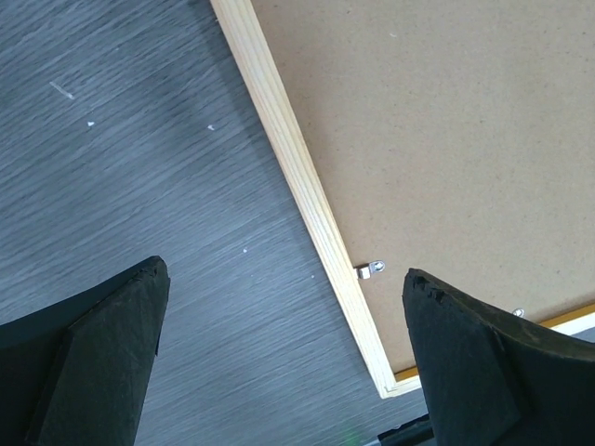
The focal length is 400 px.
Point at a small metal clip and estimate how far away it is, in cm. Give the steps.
Position in the image: (373, 267)
Endpoints: (357, 274), (385, 265)
Size in pixels = sqrt((385 - 357)^2 + (274 - 265)^2) = 29 px
Real size: about 1.9 cm
Distance = focal length * real size / size in pixels = 400 * 1.9 / 29 = 26.2 cm
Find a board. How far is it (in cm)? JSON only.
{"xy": [477, 123], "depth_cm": 21.1}
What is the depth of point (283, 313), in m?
0.259
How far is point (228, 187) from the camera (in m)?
0.212
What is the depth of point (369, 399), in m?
0.312
